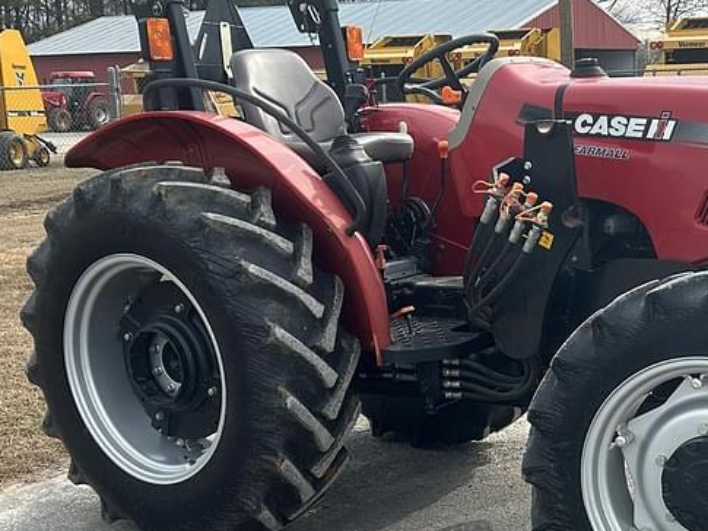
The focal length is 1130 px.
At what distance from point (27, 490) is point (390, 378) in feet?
5.40

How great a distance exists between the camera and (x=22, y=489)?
459 centimetres

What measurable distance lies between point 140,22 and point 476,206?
4.18 ft

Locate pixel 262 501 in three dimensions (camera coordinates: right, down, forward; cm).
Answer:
(-28, 72, 346)

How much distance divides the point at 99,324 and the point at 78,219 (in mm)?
406

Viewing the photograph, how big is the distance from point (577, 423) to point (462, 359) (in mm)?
970

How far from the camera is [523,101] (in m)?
3.50

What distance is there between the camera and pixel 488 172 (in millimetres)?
3661

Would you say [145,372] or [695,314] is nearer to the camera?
[695,314]

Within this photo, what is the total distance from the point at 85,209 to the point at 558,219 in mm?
1564

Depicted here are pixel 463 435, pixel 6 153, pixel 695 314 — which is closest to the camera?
pixel 695 314

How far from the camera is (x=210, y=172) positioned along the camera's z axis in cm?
389

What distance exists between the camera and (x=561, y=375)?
109 inches

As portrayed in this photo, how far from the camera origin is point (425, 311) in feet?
13.0

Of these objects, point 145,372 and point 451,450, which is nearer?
point 145,372

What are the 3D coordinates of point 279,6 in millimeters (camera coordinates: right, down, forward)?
(-2901, -10575, 48127)

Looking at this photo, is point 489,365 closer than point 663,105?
No

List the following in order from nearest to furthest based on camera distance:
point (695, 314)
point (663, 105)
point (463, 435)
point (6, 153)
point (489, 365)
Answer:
point (695, 314) → point (663, 105) → point (489, 365) → point (463, 435) → point (6, 153)

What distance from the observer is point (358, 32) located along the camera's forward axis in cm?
496

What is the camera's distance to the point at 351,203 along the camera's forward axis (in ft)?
12.3

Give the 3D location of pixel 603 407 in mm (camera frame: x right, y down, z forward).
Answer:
(615, 351, 2717)

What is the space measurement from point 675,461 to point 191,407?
1764mm

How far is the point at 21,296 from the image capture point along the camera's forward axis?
8.82m
